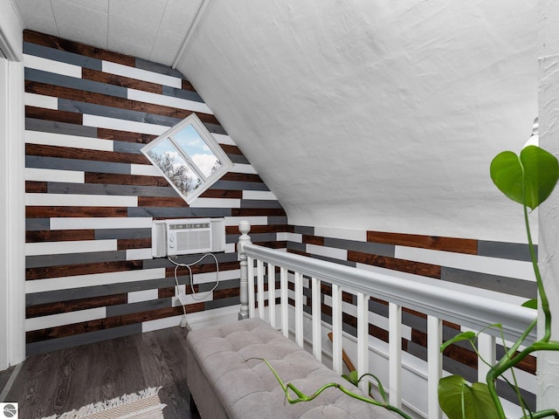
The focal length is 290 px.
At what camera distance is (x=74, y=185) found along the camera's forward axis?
8.04 feet

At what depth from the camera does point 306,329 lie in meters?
3.40

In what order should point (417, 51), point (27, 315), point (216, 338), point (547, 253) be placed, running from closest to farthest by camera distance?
point (547, 253) < point (417, 51) < point (216, 338) < point (27, 315)

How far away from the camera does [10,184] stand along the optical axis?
2.08m

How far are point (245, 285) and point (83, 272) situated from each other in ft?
4.66

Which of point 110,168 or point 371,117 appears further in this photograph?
point 110,168

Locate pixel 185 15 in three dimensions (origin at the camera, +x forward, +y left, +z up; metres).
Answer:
(2.15, 0.69, 1.44)

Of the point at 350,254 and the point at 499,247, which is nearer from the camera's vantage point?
the point at 499,247

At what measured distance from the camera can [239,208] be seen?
10.7 ft

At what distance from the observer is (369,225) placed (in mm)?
2521

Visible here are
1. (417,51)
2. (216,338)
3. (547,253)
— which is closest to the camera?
(547,253)

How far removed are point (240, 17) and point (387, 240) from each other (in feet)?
6.38

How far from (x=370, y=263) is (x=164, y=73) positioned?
2642mm

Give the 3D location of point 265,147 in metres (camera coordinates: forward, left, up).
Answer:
(2.84, 0.13, 0.60)

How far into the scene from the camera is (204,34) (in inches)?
89.4

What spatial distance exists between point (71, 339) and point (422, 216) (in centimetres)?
296

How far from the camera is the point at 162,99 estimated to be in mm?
2838

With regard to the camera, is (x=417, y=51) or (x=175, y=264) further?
(x=175, y=264)

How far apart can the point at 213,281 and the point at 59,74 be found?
2278 mm

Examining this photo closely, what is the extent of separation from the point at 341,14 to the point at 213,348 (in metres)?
1.83

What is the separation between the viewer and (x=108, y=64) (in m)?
2.59

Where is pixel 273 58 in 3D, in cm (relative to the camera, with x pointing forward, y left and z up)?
(198, 4, 103)

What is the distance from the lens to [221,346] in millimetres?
1521
